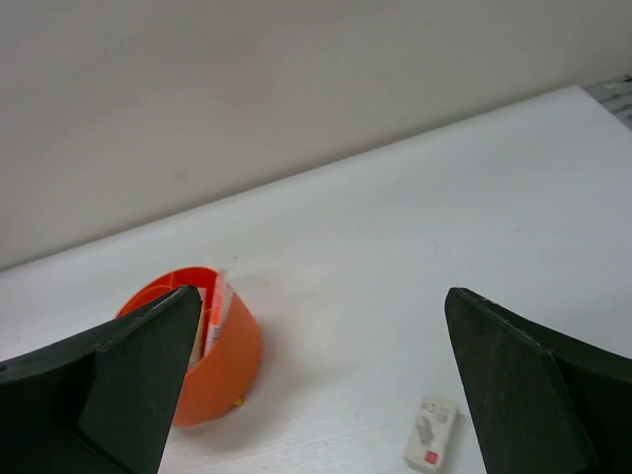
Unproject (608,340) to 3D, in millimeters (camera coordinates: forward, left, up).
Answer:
(349, -249, -88)

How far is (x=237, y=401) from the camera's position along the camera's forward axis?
1.401ft

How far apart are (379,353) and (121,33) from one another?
0.497 meters

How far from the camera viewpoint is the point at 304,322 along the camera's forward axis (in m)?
0.475

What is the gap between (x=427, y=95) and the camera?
0.610 m

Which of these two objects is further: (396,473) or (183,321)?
(396,473)

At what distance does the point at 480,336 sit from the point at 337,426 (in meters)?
0.302

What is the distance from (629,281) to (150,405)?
42.6 cm

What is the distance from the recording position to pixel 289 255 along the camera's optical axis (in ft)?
1.837

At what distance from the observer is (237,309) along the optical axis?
0.398m

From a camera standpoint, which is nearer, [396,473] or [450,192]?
[396,473]

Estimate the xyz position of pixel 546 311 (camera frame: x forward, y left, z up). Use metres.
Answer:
(0.385, -0.216, -0.070)

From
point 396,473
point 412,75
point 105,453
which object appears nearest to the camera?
point 105,453

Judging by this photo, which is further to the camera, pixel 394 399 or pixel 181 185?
pixel 181 185

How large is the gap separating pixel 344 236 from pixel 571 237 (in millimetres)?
258

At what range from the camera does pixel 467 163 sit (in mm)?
563

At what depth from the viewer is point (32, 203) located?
70.1 centimetres

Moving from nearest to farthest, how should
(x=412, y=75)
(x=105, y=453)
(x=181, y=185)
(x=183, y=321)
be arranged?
(x=105, y=453)
(x=183, y=321)
(x=412, y=75)
(x=181, y=185)

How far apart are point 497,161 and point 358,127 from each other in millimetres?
209

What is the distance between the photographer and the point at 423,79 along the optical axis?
593 millimetres

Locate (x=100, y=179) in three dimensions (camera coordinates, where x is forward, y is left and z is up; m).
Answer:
(0.676, 0.350, 0.094)

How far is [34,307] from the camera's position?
0.684 metres

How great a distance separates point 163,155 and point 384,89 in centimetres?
35.2
